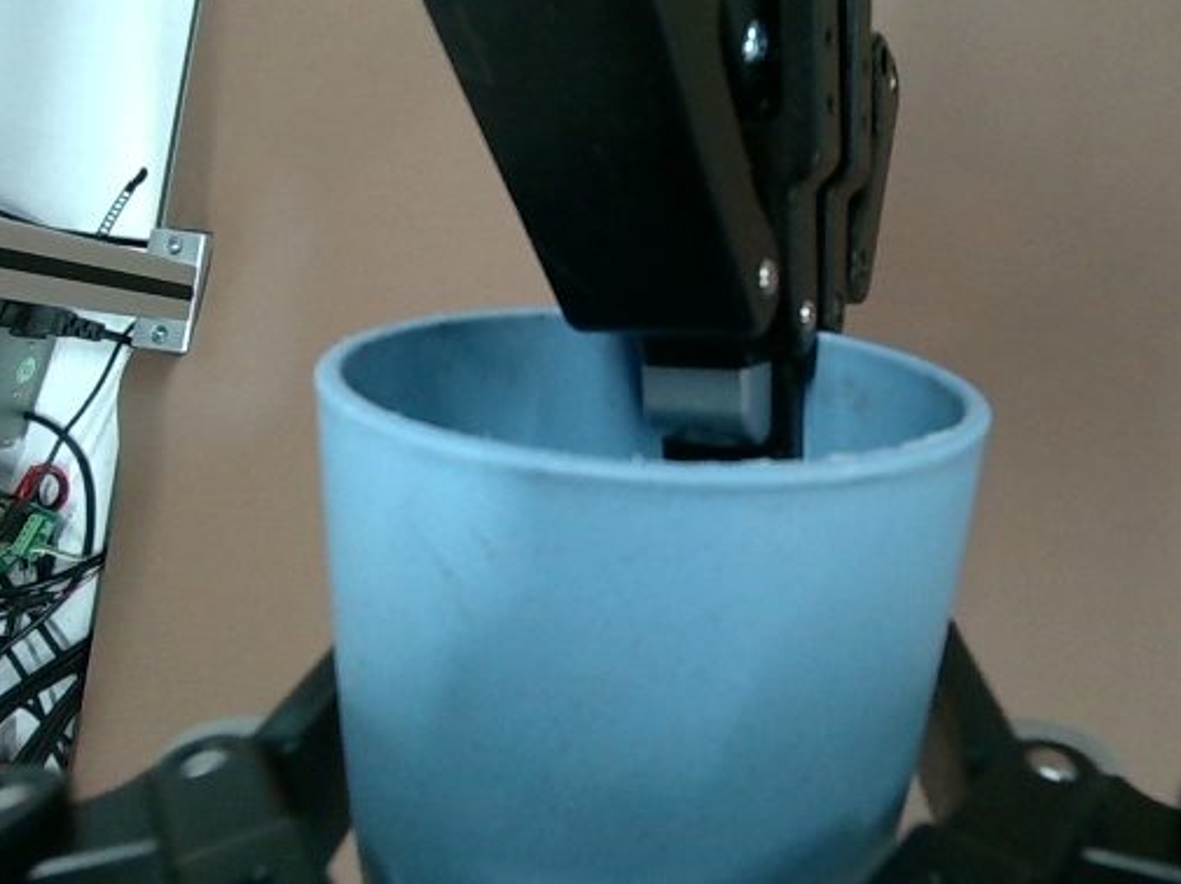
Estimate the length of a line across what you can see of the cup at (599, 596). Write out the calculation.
Real span ~ 7.7 cm
Endpoints: (333, 596), (952, 596)
Span in pixels = 952 - 333 = 619 px
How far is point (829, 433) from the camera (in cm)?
16.1
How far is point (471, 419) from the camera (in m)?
0.149
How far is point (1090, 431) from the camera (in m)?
0.521
